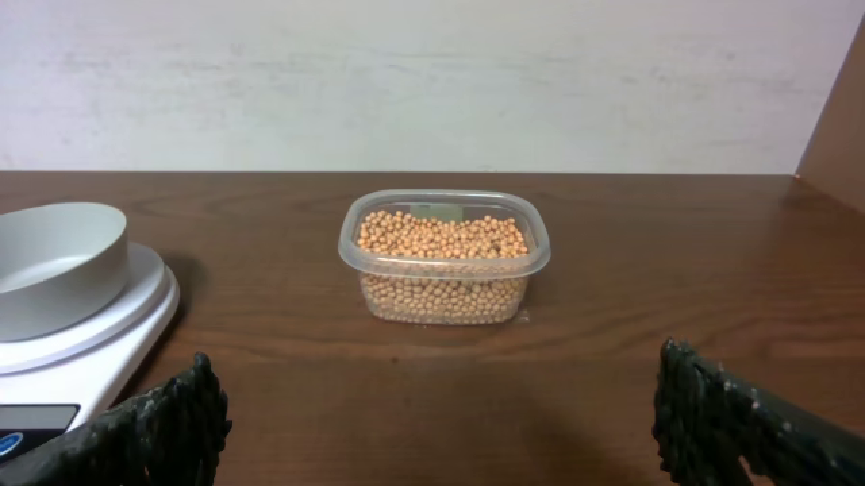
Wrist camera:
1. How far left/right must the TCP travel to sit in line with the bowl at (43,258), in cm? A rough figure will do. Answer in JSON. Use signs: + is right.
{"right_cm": -31}
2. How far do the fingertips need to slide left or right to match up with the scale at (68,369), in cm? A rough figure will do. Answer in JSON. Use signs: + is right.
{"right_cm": -24}
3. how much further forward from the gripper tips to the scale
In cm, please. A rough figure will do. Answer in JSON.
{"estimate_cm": 15}
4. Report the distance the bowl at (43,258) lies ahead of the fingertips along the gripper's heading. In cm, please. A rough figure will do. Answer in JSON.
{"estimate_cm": 23}
